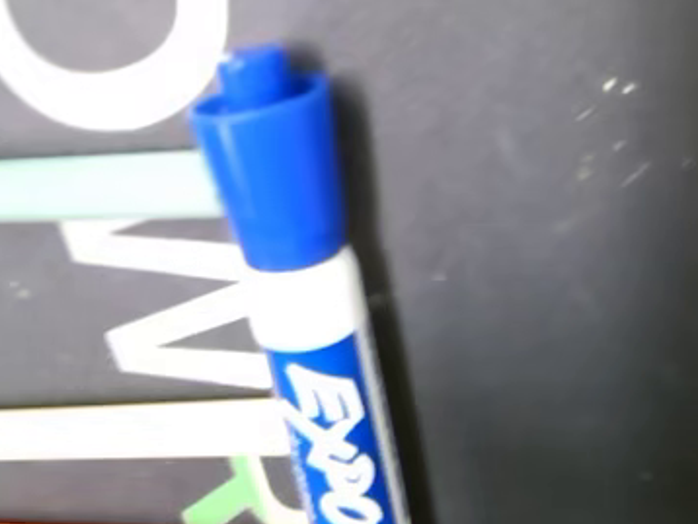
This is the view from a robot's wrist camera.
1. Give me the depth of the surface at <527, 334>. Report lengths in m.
0.109 m
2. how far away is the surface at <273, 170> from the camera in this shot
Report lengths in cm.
8.2 cm
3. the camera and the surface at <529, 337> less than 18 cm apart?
yes
